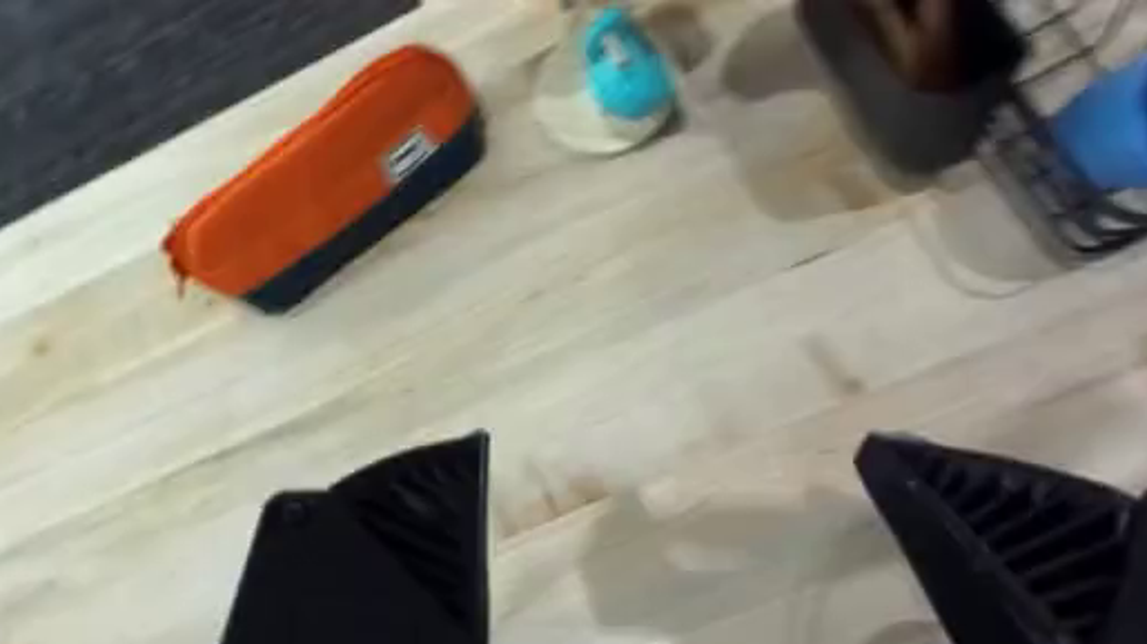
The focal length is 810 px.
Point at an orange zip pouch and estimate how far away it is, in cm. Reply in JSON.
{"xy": [386, 148], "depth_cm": 53.7}
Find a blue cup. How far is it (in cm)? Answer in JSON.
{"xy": [1132, 125], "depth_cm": 37.0}
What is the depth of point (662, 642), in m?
0.481
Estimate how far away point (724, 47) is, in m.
0.554
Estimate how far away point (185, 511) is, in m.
0.585
